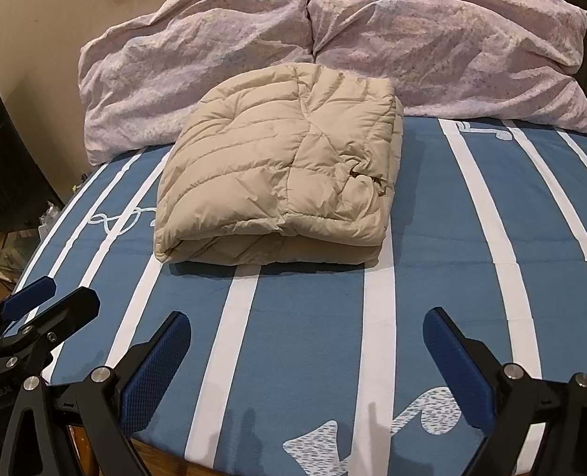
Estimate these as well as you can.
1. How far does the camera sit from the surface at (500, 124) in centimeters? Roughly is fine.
38 cm
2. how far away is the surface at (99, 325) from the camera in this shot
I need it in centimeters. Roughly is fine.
29 cm
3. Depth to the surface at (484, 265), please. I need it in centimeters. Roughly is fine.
23 cm
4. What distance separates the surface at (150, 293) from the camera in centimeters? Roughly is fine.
31 cm
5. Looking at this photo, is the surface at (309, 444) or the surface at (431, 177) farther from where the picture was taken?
the surface at (431, 177)
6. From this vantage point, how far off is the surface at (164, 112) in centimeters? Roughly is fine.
54 cm
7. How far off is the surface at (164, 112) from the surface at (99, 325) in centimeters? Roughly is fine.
46 cm
